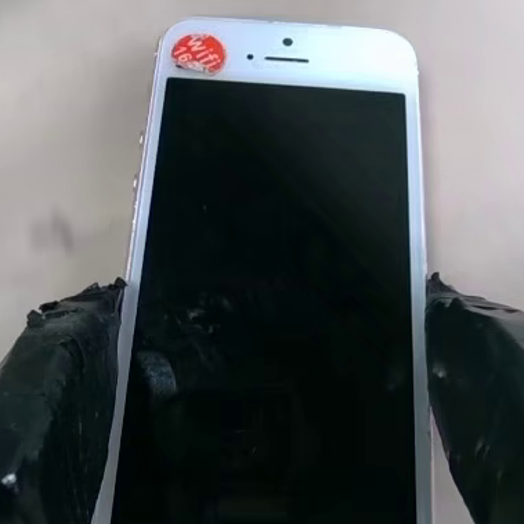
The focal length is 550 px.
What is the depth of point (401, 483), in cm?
8.8
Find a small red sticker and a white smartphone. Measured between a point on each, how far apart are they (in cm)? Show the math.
Small red sticker: pixel (199, 53), depth ≈ 11.6 cm
White smartphone: pixel (270, 465), depth ≈ 9.0 cm
Gap in the image plane ≈ 7.9 cm
Depth gap = 11.6 - 9.0 = 2.6 cm
Straight-line distance = √(gap in the image plane² + depth gap²) = √(7.9² + 2.6²) = 8.3 cm
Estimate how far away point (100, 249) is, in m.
0.12
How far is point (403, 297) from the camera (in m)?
0.10
